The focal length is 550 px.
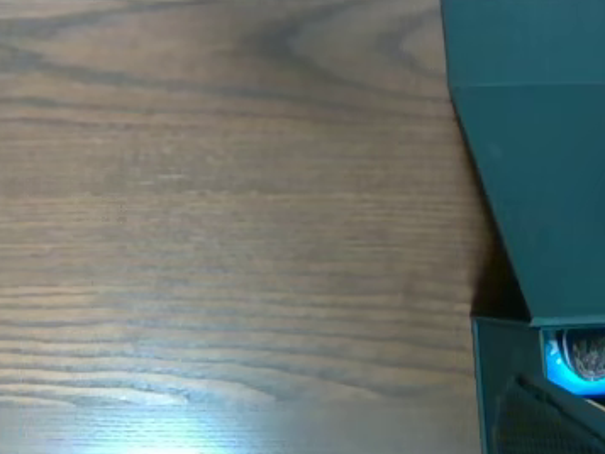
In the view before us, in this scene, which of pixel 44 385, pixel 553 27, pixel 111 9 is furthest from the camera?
pixel 553 27

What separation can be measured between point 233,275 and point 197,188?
0.066 meters

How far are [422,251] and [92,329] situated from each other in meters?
0.237

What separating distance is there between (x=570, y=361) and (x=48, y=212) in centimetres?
35.2

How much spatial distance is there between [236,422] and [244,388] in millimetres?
23

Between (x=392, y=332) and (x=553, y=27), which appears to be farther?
(x=553, y=27)

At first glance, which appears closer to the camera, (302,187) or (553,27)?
(302,187)

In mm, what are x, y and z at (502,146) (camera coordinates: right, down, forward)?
(133, -55, 386)

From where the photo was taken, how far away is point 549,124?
40.0cm

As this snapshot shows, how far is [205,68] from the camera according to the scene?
1.290 feet

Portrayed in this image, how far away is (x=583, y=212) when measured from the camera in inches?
14.21

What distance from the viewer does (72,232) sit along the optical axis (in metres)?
0.372

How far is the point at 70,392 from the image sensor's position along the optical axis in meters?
0.363

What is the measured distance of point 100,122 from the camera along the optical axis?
1.248 feet

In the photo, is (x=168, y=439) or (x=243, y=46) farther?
(x=243, y=46)

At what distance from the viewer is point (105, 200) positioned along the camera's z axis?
1.235ft

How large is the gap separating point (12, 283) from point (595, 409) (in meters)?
0.371

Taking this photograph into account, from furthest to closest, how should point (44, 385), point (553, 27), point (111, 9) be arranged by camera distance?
point (553, 27) > point (111, 9) > point (44, 385)

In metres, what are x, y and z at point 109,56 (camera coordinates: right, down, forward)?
(-0.142, -0.125, 0.385)

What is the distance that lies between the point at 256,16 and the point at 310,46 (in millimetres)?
46

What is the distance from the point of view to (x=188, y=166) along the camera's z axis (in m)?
0.386

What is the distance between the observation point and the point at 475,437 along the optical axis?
395 millimetres

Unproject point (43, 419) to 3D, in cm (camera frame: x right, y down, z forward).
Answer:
(-17.6, 13.0, 36.0)
